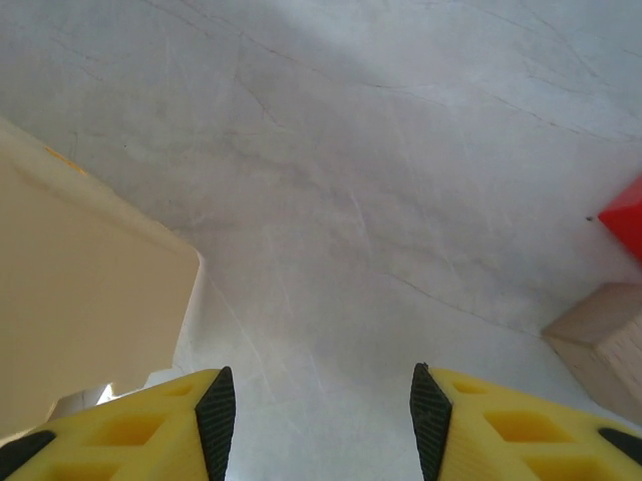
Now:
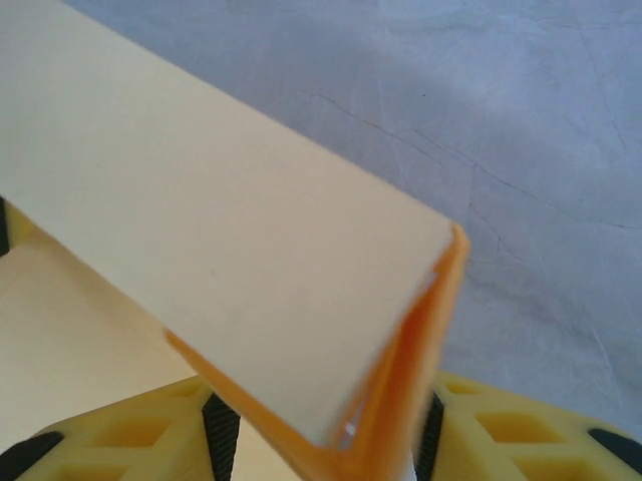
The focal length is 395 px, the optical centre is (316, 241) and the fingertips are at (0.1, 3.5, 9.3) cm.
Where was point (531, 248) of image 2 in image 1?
[294, 114]
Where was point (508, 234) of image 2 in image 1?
[272, 103]
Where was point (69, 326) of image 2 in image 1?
out of view
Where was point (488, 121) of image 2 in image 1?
out of view
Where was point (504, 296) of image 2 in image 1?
[268, 165]
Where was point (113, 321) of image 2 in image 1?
out of view
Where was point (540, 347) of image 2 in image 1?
[300, 212]
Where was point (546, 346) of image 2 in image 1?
[305, 210]
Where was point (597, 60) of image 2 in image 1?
out of view
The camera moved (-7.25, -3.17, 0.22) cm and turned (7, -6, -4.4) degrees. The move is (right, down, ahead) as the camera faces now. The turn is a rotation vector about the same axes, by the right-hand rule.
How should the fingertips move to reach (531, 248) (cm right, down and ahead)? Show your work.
In image 1: (294, 114)
Lens distortion: small
Without the rotation = (294, 114) rotated by (-7, 6, 4.4) degrees = (343, 166)
Disparity in x = 343 - 531 = -188 px
Pixels from centre = 343 - 316 = 27 px
Depth = (focal length * move right - pixels from centre * move ahead) / disparity = (395 * (-7.25) - 27 * 0.22) / (-188) = (-2863.75 - 5.94) / (-188) = -2869.69 / (-188) = 15.3 cm
Right of the camera = (x - centre x) * depth / focal length = (531 - 316) * 15.3 / 395 = 8.3 cm
Down from the camera = (y - centre y) * depth / focal length = (248 - 241) * 15.3 / 395 = 0.3 cm
Offset = (right, down, depth) - fingertips = (8.3, 0.3, 15.3) - (0.1, 3.5, 9.3) = (8.2, -3.2, 6.0) cm
Would closing now pinch that exact spot? no
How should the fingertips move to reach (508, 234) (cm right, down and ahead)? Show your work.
In image 1: (272, 103)
Lens distortion: small
Without the rotation = (272, 103) rotated by (-7, 6, 4.4) degrees = (323, 154)
Disparity in x = 323 - 508 = -185 px
Pixels from centre = 323 - 316 = 7 px
Depth = (focal length * move right - pixels from centre * move ahead) / disparity = (395 * (-7.25) - 7 * 0.22) / (-185) = (-2863.75 - 1.54) / (-185) = -2865.29 / (-185) = 15.5 cm
Right of the camera = (x - centre x) * depth / focal length = (508 - 316) * 15.5 / 395 = 7.5 cm
Down from the camera = (y - centre y) * depth / focal length = (234 - 241) * 15.5 / 395 = -0.3 cm
Offset = (right, down, depth) - fingertips = (7.5, -0.3, 15.5) - (0.1, 3.5, 9.3) = (7.4, -3.8, 6.2) cm
Would closing now pinch that exact spot? no
